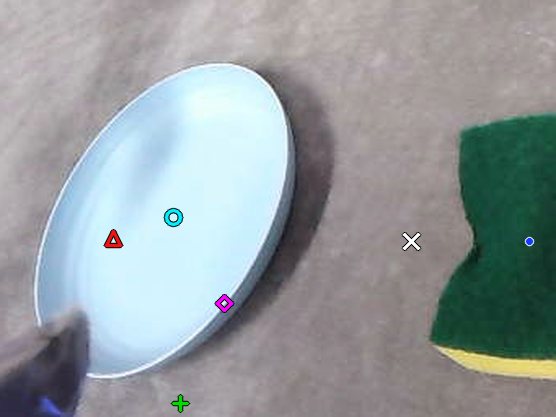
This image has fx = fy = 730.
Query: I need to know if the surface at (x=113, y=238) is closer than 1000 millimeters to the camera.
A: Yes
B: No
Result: A
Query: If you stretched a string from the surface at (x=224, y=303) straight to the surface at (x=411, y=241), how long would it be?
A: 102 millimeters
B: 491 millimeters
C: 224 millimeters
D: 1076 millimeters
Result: A
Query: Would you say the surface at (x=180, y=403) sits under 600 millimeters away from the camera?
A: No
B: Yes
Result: B
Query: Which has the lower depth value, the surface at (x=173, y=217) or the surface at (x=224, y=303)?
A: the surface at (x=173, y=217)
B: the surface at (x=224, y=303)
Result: B
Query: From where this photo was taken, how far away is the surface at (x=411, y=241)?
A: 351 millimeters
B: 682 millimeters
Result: A
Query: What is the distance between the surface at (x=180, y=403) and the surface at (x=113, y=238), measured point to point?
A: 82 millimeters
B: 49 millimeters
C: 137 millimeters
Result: C
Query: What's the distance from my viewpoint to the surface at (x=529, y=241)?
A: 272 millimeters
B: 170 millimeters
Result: A
